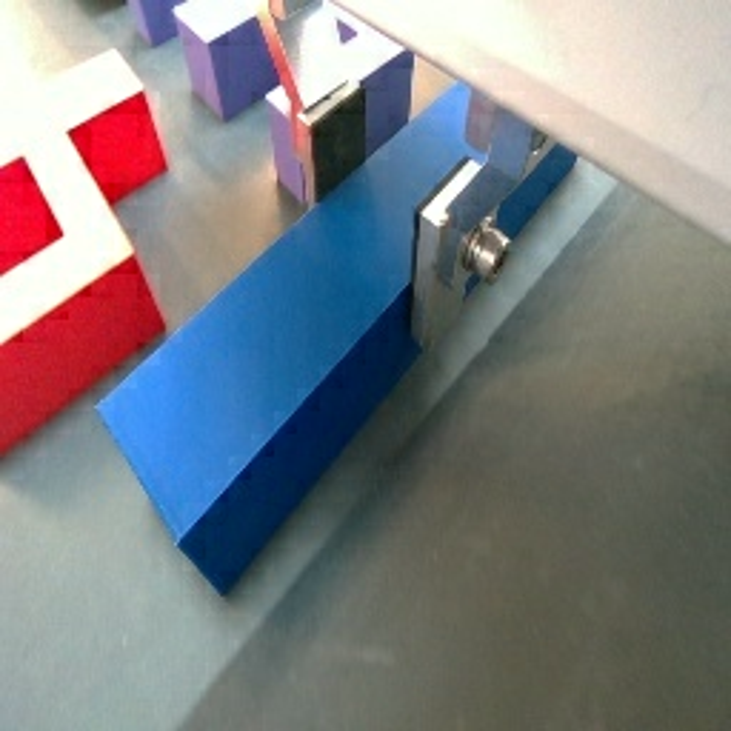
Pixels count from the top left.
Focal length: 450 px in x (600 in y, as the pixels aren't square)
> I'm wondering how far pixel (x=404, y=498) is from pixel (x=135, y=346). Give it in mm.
About 107 mm.
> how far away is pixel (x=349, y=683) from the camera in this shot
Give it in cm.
About 8.2 cm.
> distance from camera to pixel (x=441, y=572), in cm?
About 8.8 cm.
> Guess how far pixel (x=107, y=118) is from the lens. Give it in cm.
About 17.6 cm.
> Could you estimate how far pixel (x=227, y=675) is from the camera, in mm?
About 108 mm.
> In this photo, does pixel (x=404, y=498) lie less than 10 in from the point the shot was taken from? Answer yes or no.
Yes.
